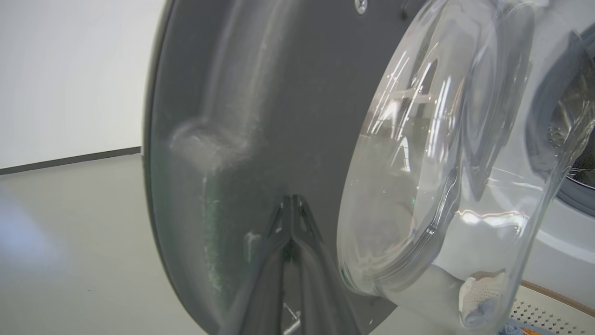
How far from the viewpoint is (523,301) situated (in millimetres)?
428
